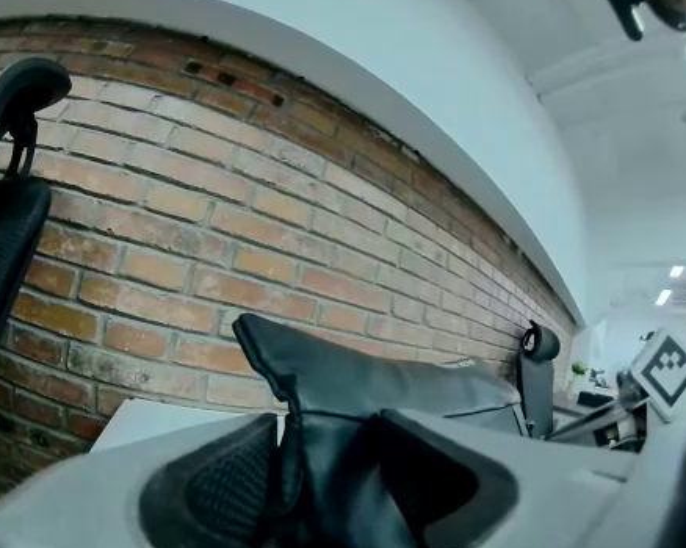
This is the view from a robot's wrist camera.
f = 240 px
Relative to the camera, is pixel (296, 149) nearer than pixel (478, 202)? Write 1 for yes and 0 for no.
1
Give me the range from the camera to pixel (213, 212). Round it.
0.37 m
For this image, determine the depth of pixel (162, 373). Round it.
0.30 m
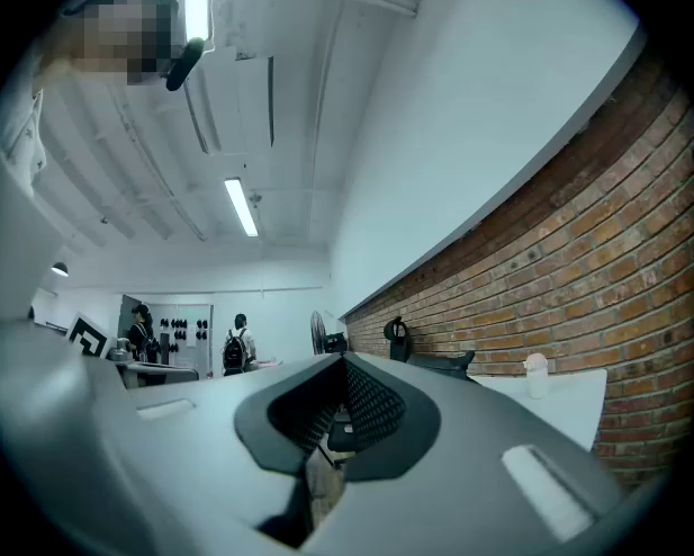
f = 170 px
Relative to the camera, is pixel (245, 239) nearer than pixel (478, 270)? Write 1 for yes and 0 for no.
0
Give me the range from the camera to pixel (296, 349). Round it.
2.88 m
For this image, determine the depth of pixel (266, 154). Round it.
1.66 m
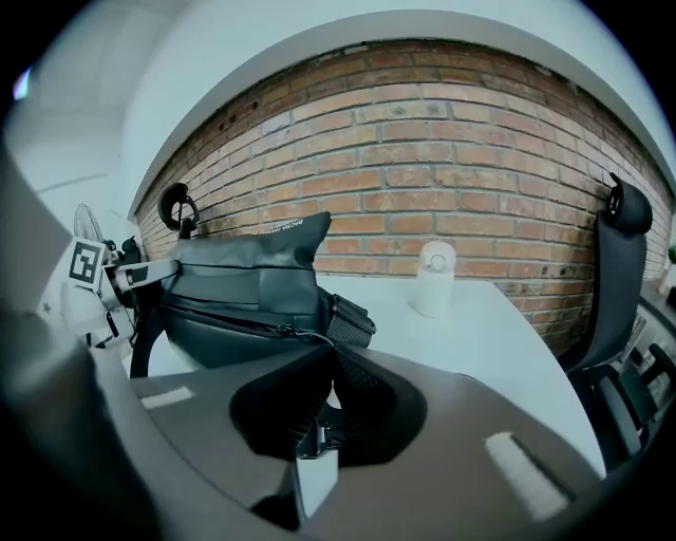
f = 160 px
Relative to the camera, is pixel (356, 171) nearer than pixel (386, 259)? Write 1 for yes and 0 for no.
1
Give me the range from the camera to pixel (481, 303). Round it.
0.28 m
For this image, determine the depth of pixel (476, 286). Round it.
0.34 m
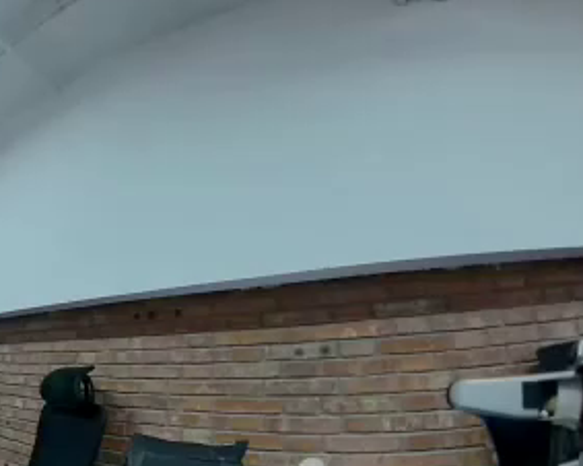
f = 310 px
Relative to the camera, is pixel (326, 368) nearer than pixel (357, 145)? Write 1 for yes and 0 for no.
1
Give me the range from the camera to pixel (363, 58). Round it.
1.34 m
For this image, determine the depth of pixel (336, 423). Round it.
0.86 m
